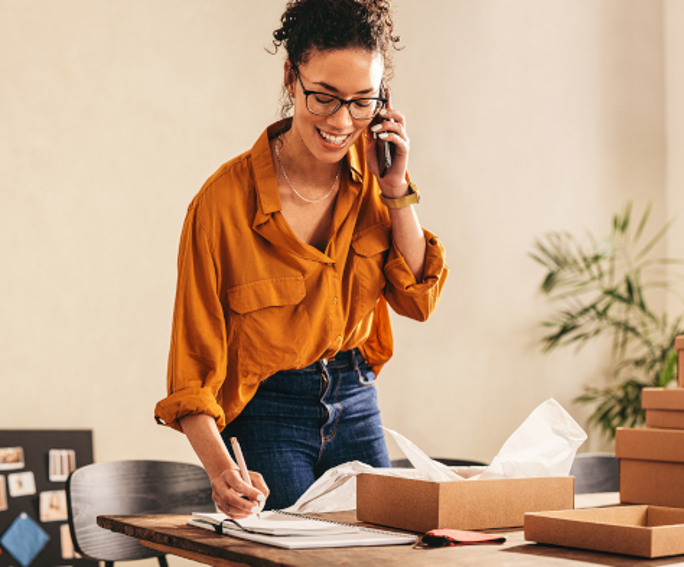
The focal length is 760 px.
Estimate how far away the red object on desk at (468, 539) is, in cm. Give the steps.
Endpoints: (421, 540), (504, 536)
True size ≈ 10.1 cm
Size in pixels = √((504 − 421)² + (540 − 536)²) = 83 px
Depth = focal length × true size / size in pixels = 760 × 10.1 / 83 = 92.5 cm
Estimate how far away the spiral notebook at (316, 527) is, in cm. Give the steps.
Endpoints: (188, 521), (416, 541)
True size ≈ 28.1 cm
Size in pixels = √((416 − 188)² + (541 − 521)²) = 229 px
Depth = focal length × true size / size in pixels = 760 × 28.1 / 229 = 93.3 cm
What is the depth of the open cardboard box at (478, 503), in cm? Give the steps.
Endpoints: (356, 502), (574, 504)
True size ≈ 29.7 cm
Size in pixels = √((574 − 356)² + (504 − 502)²) = 218 px
Depth = focal length × true size / size in pixels = 760 × 29.7 / 218 = 103.5 cm
